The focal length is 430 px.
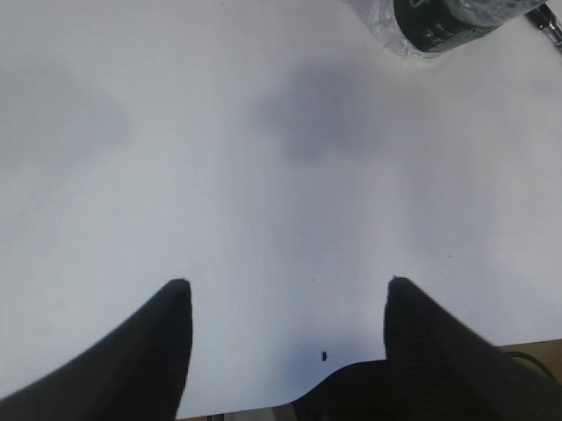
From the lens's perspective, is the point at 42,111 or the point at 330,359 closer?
the point at 42,111

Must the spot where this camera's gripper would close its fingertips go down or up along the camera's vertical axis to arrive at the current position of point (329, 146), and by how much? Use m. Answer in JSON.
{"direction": "up", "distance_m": 0.065}

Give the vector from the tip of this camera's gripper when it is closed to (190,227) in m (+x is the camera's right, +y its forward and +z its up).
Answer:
(-0.060, 0.153, 0.012)

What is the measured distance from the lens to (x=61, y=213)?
0.261 m

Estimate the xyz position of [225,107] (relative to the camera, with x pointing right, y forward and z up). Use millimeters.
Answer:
(-36, 276, 57)

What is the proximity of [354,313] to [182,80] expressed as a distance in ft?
0.622

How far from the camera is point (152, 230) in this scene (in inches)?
10.61

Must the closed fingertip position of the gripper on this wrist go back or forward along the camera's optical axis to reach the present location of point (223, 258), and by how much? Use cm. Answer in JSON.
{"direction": "forward", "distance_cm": 15.6}

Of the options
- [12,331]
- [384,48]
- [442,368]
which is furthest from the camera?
[384,48]

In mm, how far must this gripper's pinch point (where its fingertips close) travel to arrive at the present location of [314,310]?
174

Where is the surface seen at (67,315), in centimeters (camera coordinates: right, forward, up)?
(-12.8, 26.2, -7.2)

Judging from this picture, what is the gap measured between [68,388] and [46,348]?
22.6cm

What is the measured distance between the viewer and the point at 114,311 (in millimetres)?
266

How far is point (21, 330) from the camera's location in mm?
258

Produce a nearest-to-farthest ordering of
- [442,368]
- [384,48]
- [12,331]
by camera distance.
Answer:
[442,368], [12,331], [384,48]

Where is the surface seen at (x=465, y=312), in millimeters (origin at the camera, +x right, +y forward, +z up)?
(130, 307, -82)

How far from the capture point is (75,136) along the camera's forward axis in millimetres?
261

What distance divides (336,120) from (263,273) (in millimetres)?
112

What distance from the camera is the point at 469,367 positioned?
7.6 cm

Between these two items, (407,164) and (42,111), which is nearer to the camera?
(42,111)

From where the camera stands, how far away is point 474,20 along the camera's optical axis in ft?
0.732

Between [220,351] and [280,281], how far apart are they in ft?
0.190

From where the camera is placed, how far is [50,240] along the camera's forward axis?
260mm

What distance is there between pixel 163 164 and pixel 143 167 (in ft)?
0.040

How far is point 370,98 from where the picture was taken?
29.3cm

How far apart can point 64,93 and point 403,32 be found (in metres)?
0.209

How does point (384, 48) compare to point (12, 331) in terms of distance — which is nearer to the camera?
point (12, 331)
